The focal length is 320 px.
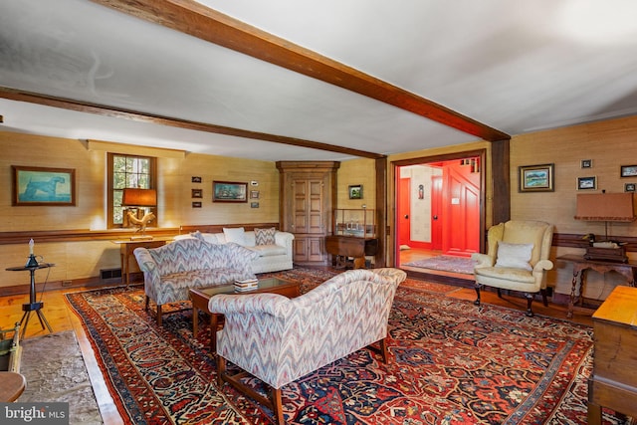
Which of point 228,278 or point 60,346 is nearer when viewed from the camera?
point 60,346

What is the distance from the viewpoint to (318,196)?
25.3ft

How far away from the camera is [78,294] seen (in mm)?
4895

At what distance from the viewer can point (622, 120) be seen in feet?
13.2

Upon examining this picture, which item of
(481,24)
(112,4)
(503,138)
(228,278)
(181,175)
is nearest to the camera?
(112,4)

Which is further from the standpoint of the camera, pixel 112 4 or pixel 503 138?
pixel 503 138

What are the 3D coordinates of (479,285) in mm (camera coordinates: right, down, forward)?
(2208, 998, 4402)

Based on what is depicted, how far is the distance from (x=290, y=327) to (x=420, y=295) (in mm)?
3440

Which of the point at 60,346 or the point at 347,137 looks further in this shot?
the point at 347,137

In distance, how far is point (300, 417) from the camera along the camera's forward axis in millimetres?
1980

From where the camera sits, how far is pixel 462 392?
7.41 ft

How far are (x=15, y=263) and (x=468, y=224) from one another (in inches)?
362

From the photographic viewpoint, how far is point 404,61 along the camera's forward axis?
2.50m

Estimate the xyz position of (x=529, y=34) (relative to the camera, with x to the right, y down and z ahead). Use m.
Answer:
(1.41, -1.20, 2.15)

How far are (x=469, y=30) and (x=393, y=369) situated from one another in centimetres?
252

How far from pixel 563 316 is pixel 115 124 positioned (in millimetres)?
6359

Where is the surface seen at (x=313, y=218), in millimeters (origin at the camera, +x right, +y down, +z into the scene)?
(-131, 143, 7691)

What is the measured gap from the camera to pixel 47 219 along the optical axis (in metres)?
5.19

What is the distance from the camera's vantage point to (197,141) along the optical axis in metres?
5.64

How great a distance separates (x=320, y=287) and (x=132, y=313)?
10.3 ft

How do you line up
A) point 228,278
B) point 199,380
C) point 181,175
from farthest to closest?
point 181,175 > point 228,278 > point 199,380

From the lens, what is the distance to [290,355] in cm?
189

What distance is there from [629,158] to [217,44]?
193 inches
